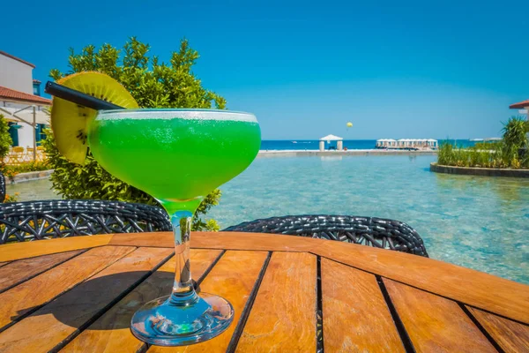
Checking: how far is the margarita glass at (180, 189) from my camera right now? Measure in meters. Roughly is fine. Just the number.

0.31

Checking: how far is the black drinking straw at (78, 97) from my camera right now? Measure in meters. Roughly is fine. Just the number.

0.31

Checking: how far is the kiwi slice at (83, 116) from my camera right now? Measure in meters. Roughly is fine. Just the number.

0.35

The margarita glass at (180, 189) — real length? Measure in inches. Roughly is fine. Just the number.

6

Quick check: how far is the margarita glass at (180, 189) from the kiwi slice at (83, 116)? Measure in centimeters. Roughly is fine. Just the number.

9

